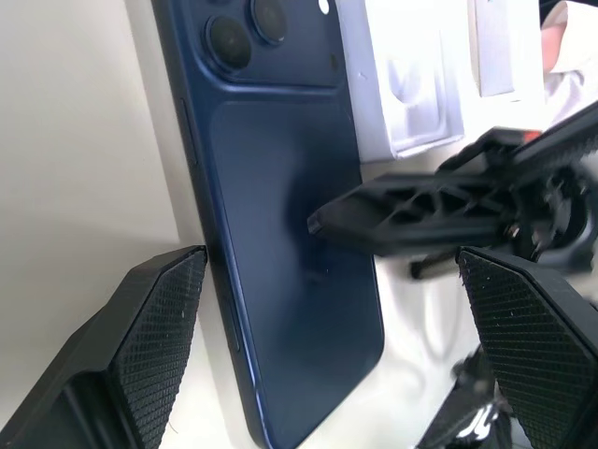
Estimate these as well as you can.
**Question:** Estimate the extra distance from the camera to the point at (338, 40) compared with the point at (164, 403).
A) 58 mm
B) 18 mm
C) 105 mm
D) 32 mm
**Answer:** A)

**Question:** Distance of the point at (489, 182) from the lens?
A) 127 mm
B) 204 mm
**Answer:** A)

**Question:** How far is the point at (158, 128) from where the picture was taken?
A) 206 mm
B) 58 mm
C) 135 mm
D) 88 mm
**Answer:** D)

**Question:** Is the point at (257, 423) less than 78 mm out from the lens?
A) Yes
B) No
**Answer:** B)

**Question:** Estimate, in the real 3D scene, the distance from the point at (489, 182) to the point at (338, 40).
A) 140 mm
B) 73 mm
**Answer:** B)

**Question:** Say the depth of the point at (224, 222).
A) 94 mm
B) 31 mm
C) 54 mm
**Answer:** A)

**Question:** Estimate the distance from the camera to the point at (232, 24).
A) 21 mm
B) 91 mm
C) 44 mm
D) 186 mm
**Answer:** B)

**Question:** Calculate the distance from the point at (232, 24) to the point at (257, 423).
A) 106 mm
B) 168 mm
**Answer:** A)

